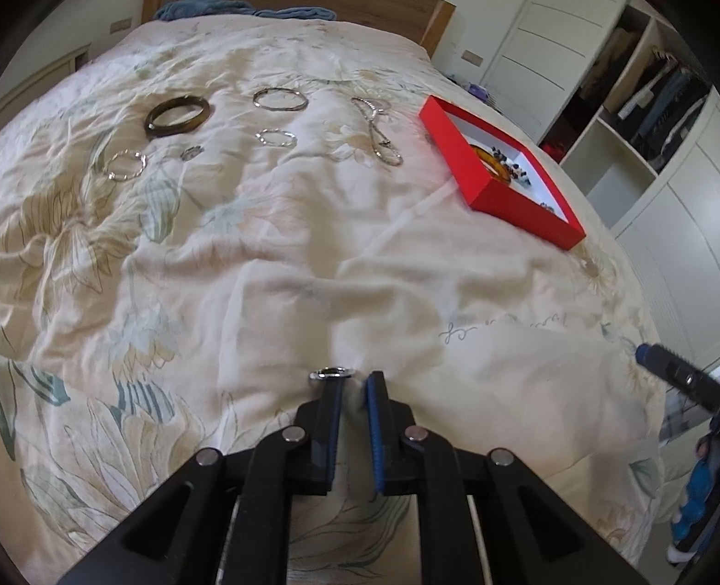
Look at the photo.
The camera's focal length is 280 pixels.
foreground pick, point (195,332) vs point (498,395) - point (195,332)
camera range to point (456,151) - 26cm
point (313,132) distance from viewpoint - 25cm
